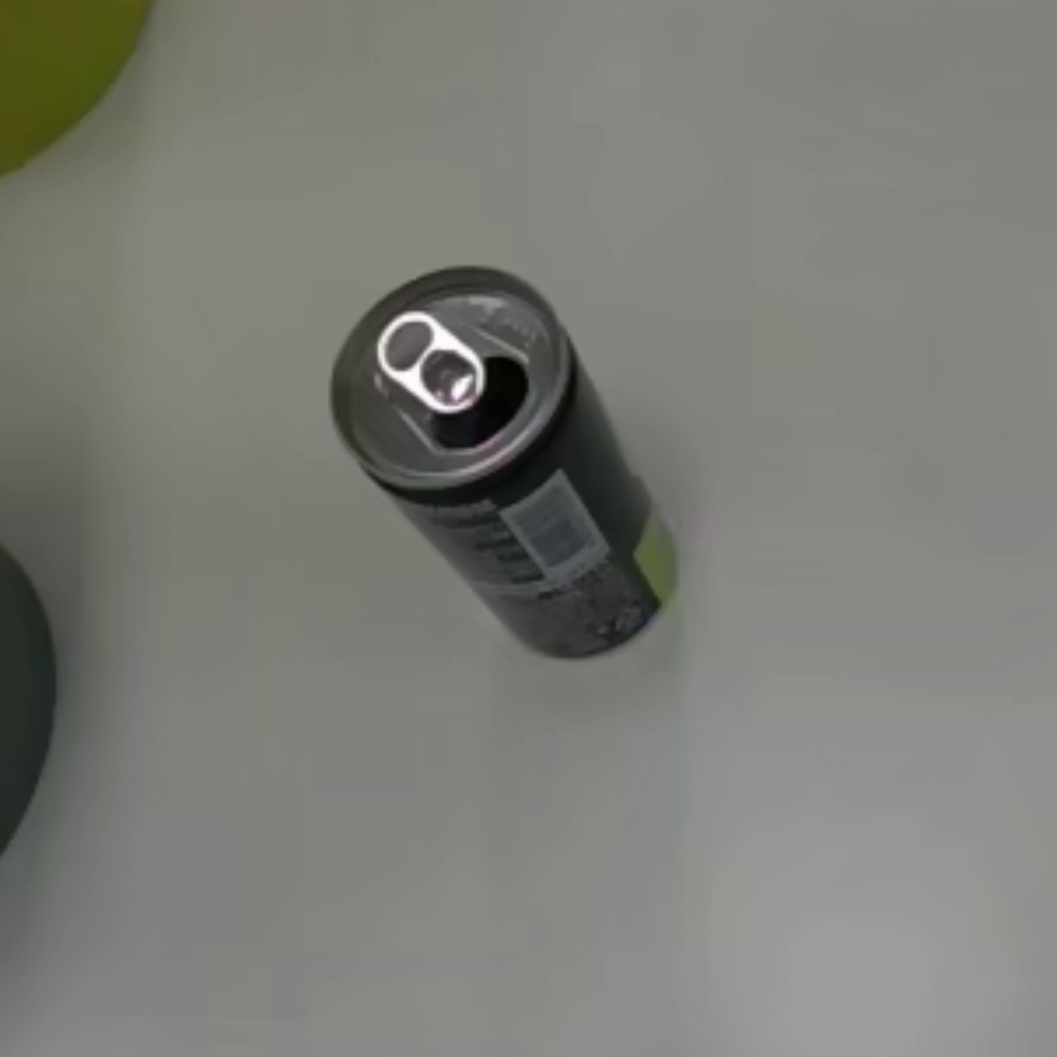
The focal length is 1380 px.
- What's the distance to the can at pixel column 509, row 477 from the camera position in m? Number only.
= 0.285
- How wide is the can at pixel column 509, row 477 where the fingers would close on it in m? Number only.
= 0.048
